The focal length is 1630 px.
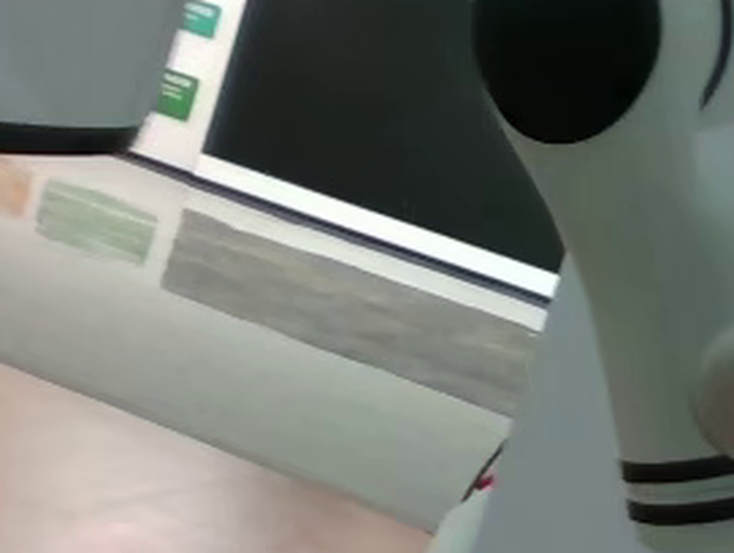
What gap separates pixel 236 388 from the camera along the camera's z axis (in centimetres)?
434.3

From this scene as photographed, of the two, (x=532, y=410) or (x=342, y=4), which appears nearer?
(x=532, y=410)

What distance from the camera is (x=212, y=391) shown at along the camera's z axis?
432.8 cm

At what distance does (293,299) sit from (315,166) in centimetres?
82.2

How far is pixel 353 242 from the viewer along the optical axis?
19.574 feet

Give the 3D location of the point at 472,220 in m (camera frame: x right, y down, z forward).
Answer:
(0.378, -0.201, 5.886)

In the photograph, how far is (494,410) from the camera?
4.893 meters

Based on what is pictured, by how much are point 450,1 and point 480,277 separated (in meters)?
0.996

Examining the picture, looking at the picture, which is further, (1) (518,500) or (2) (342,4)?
(2) (342,4)

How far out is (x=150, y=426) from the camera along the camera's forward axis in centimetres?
398.8

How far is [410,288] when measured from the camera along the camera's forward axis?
5579mm

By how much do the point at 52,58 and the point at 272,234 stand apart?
5557 millimetres

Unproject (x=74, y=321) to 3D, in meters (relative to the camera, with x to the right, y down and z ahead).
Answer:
(-0.770, 0.120, 4.477)

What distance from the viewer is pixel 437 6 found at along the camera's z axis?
19.433 ft

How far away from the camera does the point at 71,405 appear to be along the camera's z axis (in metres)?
3.965

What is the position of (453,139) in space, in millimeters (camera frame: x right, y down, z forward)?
(311, -494, 5916)

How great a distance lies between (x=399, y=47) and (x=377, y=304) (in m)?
1.018

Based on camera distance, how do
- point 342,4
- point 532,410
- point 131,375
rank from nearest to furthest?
point 532,410, point 131,375, point 342,4

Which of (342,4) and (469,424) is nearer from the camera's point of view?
(469,424)

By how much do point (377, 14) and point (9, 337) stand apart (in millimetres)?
2161

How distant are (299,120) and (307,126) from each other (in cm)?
3.9

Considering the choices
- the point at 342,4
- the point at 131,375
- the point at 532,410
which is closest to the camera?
the point at 532,410

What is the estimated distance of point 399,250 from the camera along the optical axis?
6032 mm
